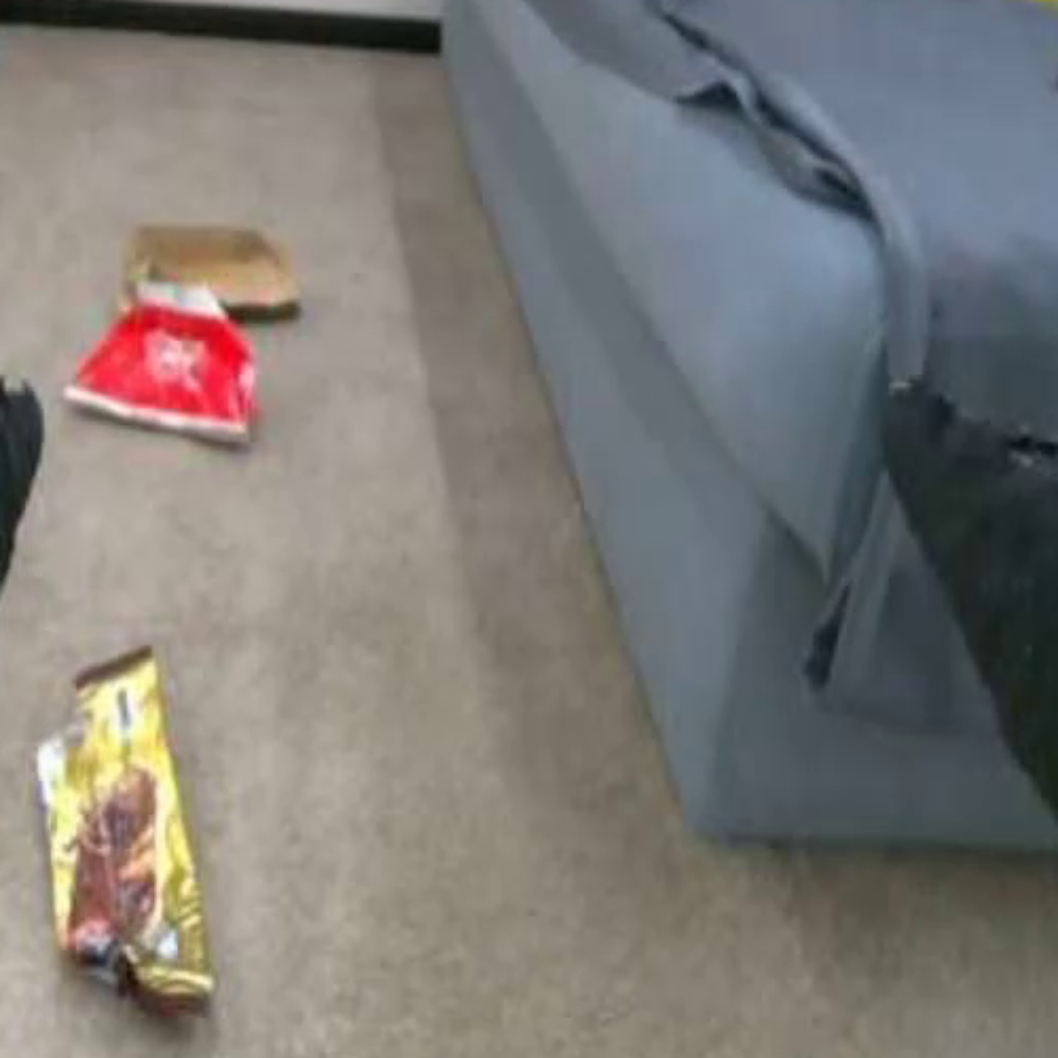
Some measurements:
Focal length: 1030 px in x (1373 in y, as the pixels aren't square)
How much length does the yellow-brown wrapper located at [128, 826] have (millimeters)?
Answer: 179
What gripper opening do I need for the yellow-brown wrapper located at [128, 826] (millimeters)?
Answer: 77
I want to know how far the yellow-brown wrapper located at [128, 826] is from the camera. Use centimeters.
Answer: 57.4
